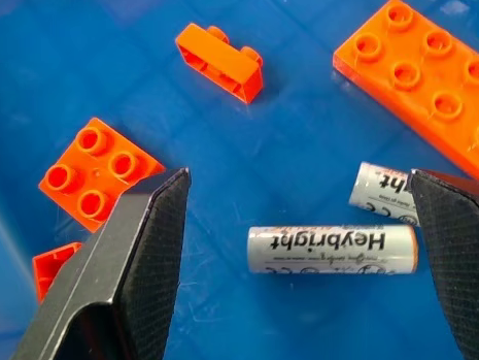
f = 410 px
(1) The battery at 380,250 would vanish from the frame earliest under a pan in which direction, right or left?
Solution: left
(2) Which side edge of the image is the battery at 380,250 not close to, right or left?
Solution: left
